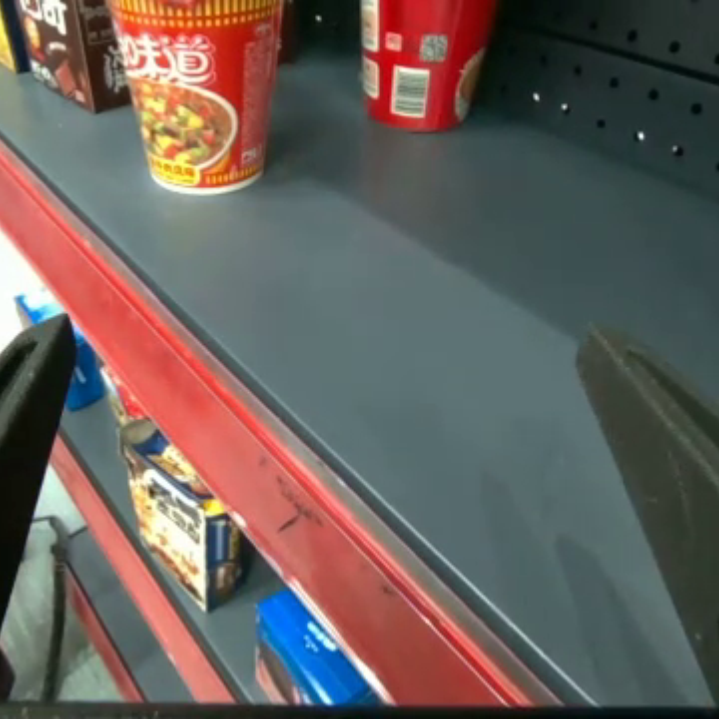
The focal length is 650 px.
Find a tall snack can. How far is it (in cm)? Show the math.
Pixel: (196, 42)
Edges: (132, 96), (270, 96)
Span in the image = 270 − 132 = 138 px
Physical span ≈ 7.7 cm
Distance from the camera = focal length × physical span ÷ span in the image = 650 × 7.7 ÷ 138 = 36.3 cm
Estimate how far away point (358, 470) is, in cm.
24.6
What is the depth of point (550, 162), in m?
0.423
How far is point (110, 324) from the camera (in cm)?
34.5
